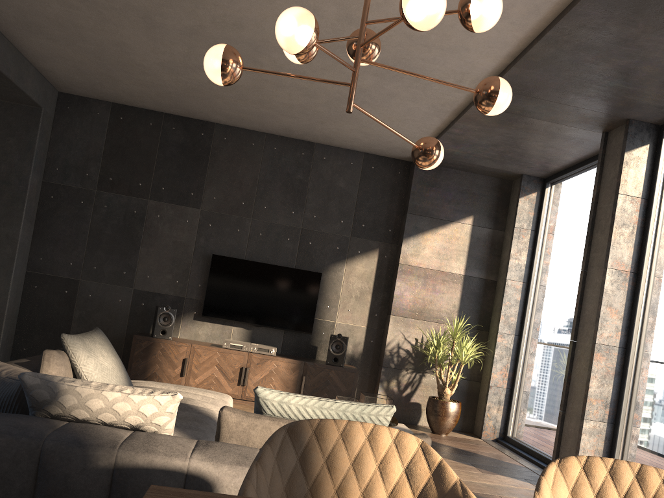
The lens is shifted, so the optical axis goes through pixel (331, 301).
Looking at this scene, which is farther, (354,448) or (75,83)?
(75,83)

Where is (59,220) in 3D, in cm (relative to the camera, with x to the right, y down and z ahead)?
(-304, -90, 638)

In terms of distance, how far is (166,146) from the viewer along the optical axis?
257 inches

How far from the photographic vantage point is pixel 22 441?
1673 millimetres

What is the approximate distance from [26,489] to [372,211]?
5.54m

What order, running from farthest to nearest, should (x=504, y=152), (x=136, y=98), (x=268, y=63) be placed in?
(x=136, y=98), (x=504, y=152), (x=268, y=63)

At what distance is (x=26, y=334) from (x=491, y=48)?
5500 mm

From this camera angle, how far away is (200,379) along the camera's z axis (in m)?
6.02

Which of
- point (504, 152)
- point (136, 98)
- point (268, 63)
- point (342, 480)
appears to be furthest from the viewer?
point (136, 98)

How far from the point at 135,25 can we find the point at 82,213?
2601 mm

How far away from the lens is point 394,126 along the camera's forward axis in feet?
18.9

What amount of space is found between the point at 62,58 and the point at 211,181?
1.88 meters

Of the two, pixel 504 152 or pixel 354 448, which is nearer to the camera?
pixel 354 448

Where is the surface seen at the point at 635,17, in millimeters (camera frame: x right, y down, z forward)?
(1708, -1595, 3220)

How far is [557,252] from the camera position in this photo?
5.97m

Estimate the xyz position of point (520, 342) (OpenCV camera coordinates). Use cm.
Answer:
(210, 46, 638)

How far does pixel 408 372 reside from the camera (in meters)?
6.61

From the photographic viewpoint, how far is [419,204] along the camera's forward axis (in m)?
6.64

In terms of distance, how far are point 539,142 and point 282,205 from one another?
2.86 meters

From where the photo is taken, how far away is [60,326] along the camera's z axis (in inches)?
251

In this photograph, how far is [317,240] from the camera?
670 cm

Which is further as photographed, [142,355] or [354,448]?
[142,355]

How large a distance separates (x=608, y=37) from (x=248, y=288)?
4.28 meters
